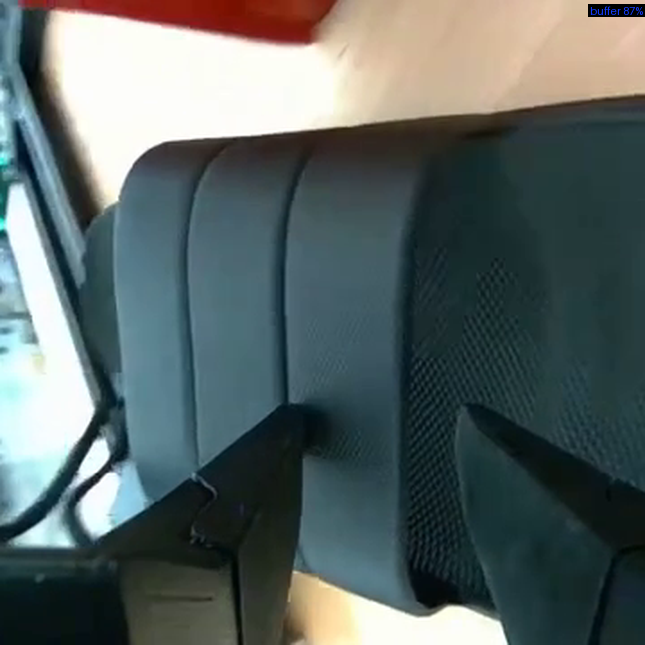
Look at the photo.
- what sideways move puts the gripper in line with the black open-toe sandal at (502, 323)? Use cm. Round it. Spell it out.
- Two centimetres right.
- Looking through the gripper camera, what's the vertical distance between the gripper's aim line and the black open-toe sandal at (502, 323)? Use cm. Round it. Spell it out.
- Two centimetres up.
